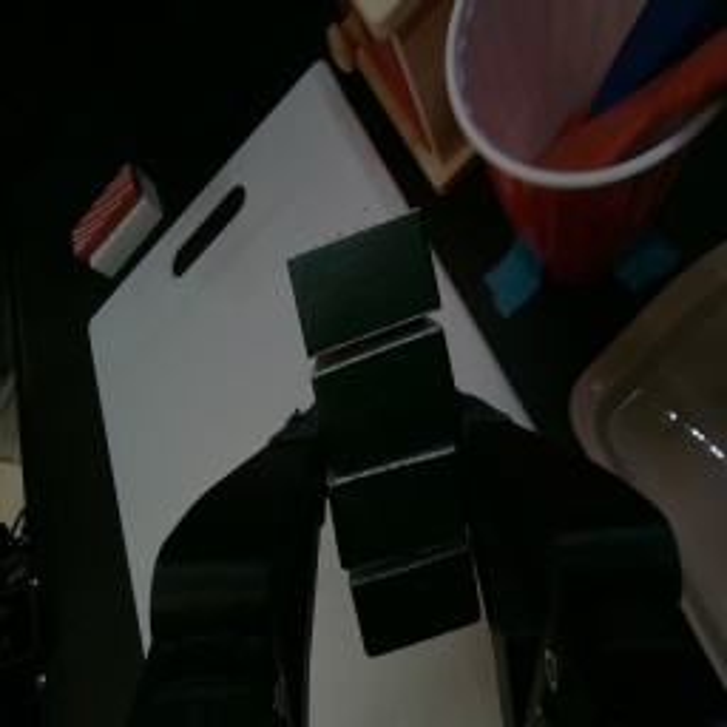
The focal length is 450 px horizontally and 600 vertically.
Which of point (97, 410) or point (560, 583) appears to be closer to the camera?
point (560, 583)

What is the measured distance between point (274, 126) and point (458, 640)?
12.10 inches

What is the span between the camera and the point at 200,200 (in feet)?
1.23

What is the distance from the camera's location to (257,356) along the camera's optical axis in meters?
0.32

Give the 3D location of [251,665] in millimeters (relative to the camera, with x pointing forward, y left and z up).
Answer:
(68, 18, -35)

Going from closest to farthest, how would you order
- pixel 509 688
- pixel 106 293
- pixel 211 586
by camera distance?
1. pixel 211 586
2. pixel 509 688
3. pixel 106 293

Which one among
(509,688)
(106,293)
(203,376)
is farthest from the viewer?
(106,293)

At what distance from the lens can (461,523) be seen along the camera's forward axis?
0.11m

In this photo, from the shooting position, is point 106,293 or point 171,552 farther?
point 106,293

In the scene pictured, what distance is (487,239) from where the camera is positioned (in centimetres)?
26.7

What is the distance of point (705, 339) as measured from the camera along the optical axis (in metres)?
0.21

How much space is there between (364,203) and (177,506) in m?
0.21

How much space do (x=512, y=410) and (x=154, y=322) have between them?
0.29 m

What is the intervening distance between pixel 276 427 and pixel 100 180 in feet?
1.05

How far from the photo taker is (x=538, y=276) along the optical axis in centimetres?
24.9

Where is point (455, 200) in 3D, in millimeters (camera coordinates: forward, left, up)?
(281, -57, 78)

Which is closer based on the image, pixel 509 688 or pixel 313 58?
pixel 509 688

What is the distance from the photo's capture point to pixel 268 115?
369 millimetres

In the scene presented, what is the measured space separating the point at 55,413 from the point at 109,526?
0.12 meters

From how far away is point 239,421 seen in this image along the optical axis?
1.014 feet

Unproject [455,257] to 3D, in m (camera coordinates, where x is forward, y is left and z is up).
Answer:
(0.273, -0.055, 0.049)

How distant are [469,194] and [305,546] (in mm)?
220

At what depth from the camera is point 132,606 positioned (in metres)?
0.31
